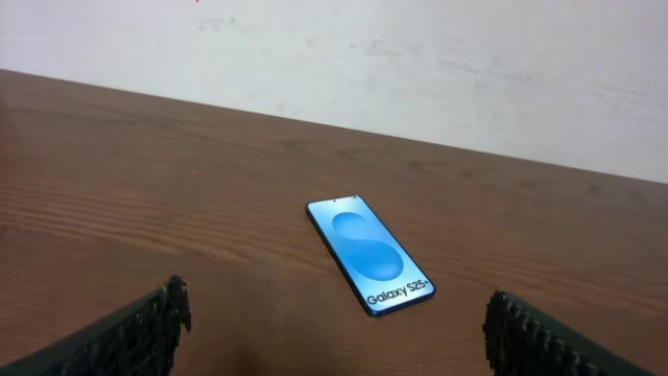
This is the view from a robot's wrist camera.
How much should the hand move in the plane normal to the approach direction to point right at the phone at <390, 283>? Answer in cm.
5.1 to the right / 14.5 down
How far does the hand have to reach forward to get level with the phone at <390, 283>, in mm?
173
